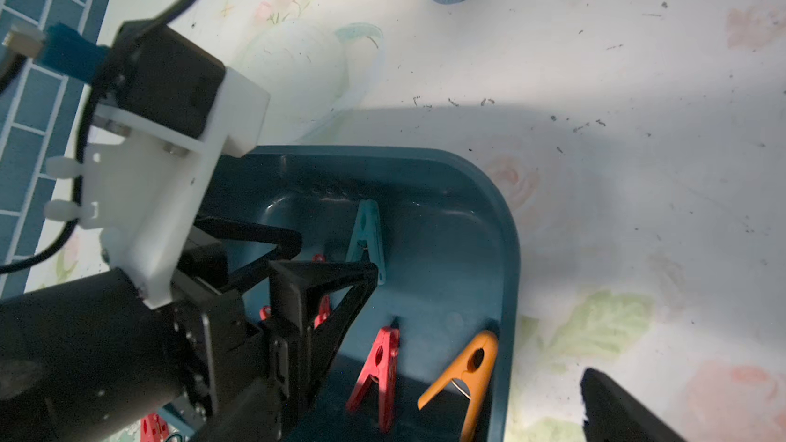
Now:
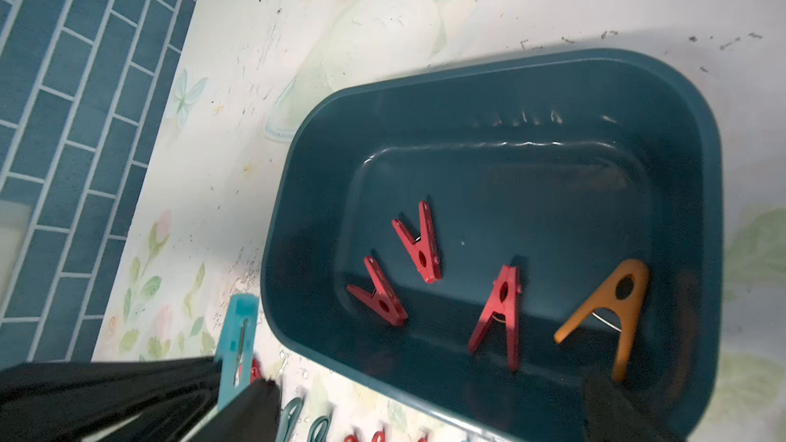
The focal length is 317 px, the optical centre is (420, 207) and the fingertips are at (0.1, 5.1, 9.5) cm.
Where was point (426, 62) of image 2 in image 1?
[330, 105]
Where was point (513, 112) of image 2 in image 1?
[395, 182]
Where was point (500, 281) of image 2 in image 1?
[376, 344]
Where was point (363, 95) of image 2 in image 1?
[265, 156]
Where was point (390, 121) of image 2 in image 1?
[292, 175]
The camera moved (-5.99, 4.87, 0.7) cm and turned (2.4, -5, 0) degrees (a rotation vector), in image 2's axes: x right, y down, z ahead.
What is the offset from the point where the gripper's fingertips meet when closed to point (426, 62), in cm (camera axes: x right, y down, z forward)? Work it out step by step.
Match in image 1: (330, 105)
Lens distortion: small
With the camera's turn undone = (330, 105) rotated by (-2.4, 5, 0) degrees = (360, 121)
Shift in x = 360 - 426 = -66 px
Pixels from centre = 360 - 420 = -60 px
Depth = (focal length * move right - pixels from centre * move ahead) / shift = (317 * (-5.99) - (-60) * 0.7) / (-66) = (-1898.83 - (-42)) / (-66) = -1856.83 / (-66) = 28.1 cm
Right of the camera: about 0.6 cm
Down from the camera: about -12.1 cm
From the fingertips = (right, down, depth) - fingertips = (0.6, -12.1, 28.1) - (0.1, 5.1, 9.5) = (0.5, -17.2, 18.6) cm
Between the fingers? no
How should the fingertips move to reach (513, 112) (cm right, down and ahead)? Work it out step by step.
Match in image 1: (395, 182)
Lens distortion: small
With the camera's turn undone = (395, 182) rotated by (-2.4, 5, 0) degrees = (423, 195)
Shift in x = 423 - 513 = -90 px
Pixels from centre = 423 - 420 = 3 px
Depth = (focal length * move right - pixels from centre * move ahead) / shift = (317 * (-5.99) - 3 * 0.7) / (-90) = (-1898.83 - 2.1) / (-90) = -1900.93 / (-90) = 21.1 cm
Right of the camera: about 6.2 cm
Down from the camera: about -5.9 cm
From the fingertips = (right, down, depth) - fingertips = (6.2, -5.9, 21.1) - (0.1, 5.1, 9.5) = (6.1, -11.0, 11.6) cm
Between the fingers? no
